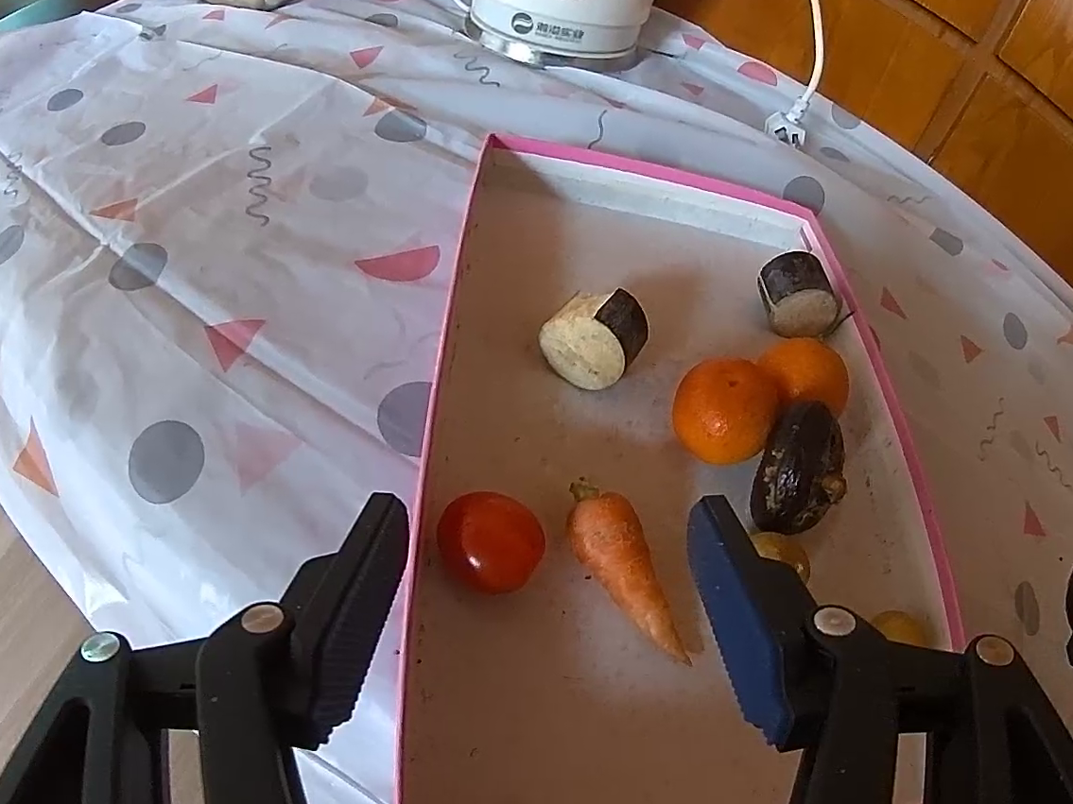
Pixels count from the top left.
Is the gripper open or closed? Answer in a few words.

The gripper is open.

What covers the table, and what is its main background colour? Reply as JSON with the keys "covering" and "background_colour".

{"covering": "patterned tablecloth", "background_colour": "white"}

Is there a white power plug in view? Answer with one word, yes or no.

Yes

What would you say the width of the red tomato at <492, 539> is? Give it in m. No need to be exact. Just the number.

0.03

